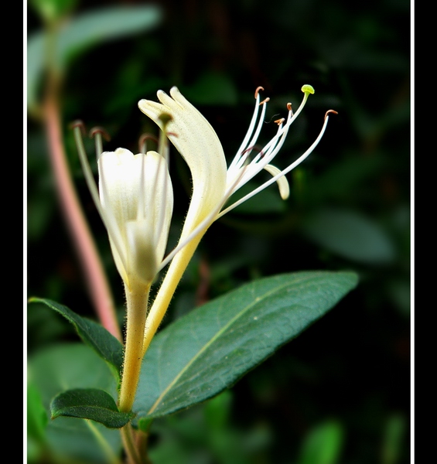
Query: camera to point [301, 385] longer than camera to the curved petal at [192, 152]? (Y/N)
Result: Y.
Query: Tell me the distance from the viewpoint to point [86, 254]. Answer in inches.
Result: 6.5 inches.
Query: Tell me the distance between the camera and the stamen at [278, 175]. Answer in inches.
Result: 4.6 inches.
